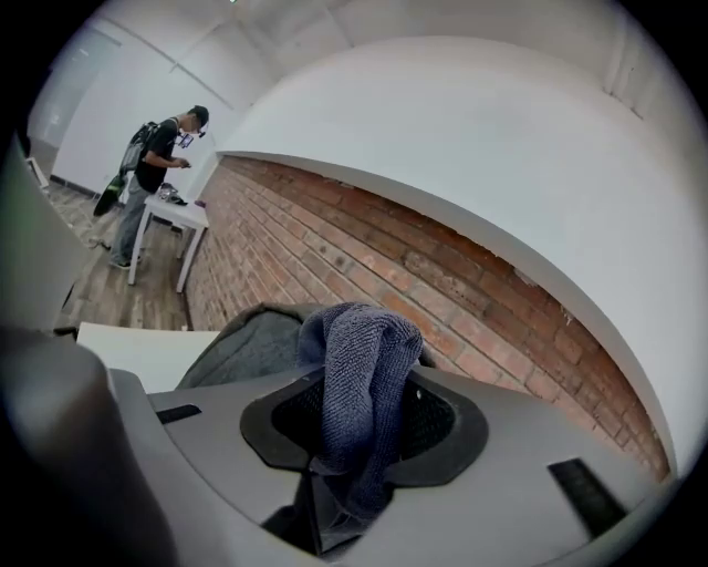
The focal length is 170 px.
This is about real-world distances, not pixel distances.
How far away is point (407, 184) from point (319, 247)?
1.152 feet

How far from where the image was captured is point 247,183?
3.147 ft

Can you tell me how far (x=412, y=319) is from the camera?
15.46 inches

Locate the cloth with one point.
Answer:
(360, 399)

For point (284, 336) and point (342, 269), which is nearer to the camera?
point (284, 336)

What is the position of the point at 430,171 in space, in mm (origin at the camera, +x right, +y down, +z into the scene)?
(141, -222, 284)

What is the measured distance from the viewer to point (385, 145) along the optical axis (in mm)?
337

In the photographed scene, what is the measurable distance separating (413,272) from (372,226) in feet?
0.616

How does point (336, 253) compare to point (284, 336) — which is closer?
point (284, 336)

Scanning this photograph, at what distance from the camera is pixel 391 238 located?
45.2 centimetres

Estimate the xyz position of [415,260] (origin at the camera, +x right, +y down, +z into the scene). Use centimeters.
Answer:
(14.1, -5.5, 41.5)

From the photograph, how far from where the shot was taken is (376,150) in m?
0.347

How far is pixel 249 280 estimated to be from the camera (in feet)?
2.261

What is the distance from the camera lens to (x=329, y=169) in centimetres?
47.1

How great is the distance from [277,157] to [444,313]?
93.5cm

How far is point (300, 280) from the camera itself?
55.6 centimetres

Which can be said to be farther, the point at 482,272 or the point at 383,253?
the point at 383,253

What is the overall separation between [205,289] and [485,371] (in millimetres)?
1531
